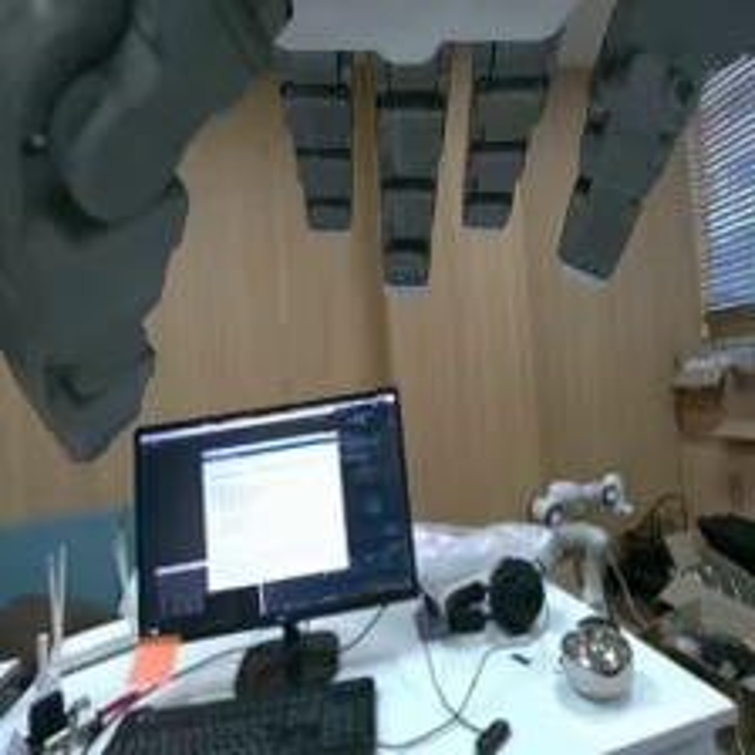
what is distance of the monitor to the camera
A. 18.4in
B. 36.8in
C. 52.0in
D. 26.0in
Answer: B. 36.8in
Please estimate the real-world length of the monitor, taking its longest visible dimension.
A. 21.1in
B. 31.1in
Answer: A. 21.1in
